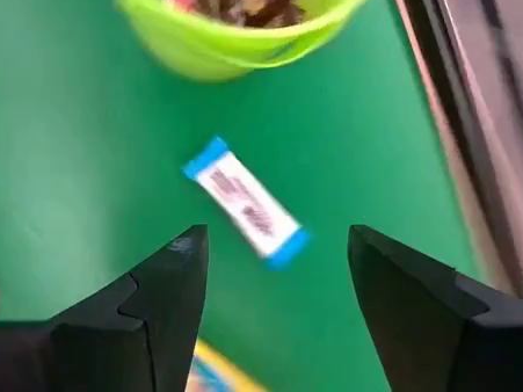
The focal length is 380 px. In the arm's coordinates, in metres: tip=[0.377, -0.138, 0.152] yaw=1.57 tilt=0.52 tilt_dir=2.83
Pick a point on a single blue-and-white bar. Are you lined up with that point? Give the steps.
Single blue-and-white bar: at (245, 202)
Spot straight below the gripper: (228, 237)
Offset right in the image ~ 0.009 m
Offset up in the image ~ 0.024 m
Image right, in the arm's axes = (cos(yaw), sin(yaw)) = (cos(1.57), sin(1.57)) = (0.001, 1.000)
Image up, in the arm's axes = (-sin(yaw), cos(yaw)) = (-1.000, 0.001)
Move = offset right * image right + offset up * image up = 0.009 * (0.001, 1.000) + 0.024 * (-1.000, 0.001) = (-0.024, 0.009) m
Goal = tip + move = (0.377, -0.138) + (-0.024, 0.009) = (0.353, -0.129) m
Length of the move = sqrt((-0.024)**2 + 0.009**2) = 0.026 m
Lined up (within 0.02 m)? 0.026 >= 0.02, so no
